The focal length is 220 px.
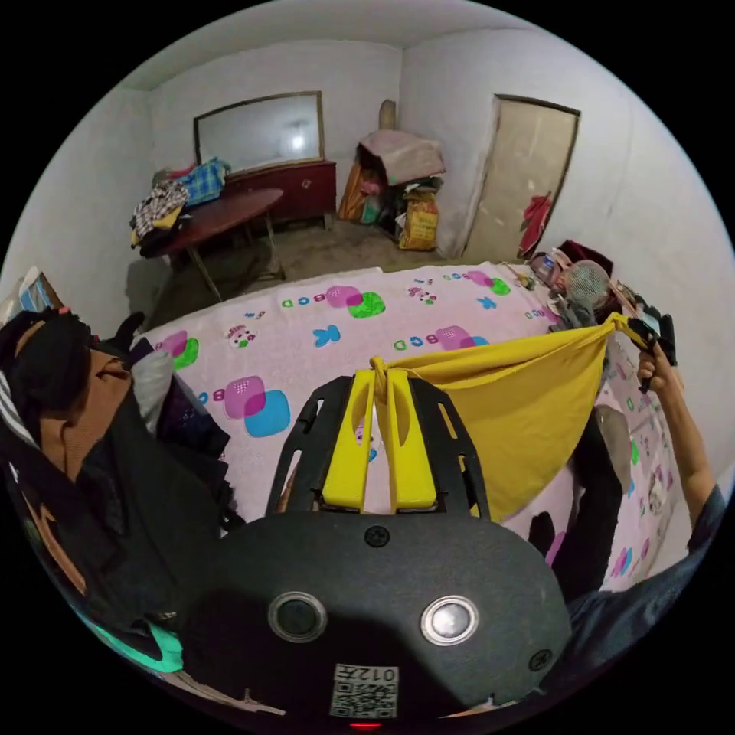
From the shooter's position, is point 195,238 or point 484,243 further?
point 484,243

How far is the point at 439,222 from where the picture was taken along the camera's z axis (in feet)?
6.570

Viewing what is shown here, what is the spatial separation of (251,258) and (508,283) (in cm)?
242.1

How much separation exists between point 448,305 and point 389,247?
1901 millimetres

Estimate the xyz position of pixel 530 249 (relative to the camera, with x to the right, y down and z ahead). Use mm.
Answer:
(1222, -942, 1204)

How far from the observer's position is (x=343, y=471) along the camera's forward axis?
70mm

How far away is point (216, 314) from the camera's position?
64.7 centimetres

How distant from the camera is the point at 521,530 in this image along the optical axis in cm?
36.6

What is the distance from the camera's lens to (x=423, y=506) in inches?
2.41

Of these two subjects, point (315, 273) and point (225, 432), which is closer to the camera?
point (225, 432)

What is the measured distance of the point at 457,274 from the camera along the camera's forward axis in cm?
84.2

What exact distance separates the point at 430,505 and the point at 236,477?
20.44 inches

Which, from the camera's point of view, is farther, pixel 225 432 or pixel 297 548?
pixel 225 432

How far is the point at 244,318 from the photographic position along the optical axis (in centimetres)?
64.0

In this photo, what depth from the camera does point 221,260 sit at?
1978 millimetres

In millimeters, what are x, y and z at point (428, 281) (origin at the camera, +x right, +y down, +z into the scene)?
(233, -364, 792)

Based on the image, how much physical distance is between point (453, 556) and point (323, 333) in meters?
0.628

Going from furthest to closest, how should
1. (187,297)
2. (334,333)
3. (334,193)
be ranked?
1. (334,193)
2. (187,297)
3. (334,333)

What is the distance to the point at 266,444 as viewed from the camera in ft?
1.498

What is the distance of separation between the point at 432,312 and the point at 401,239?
1941mm

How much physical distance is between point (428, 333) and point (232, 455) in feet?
2.106

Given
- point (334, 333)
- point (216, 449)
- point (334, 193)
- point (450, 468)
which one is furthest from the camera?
point (334, 193)

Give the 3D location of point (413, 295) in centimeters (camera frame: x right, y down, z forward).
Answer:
(16.0, -27.9, 74.0)
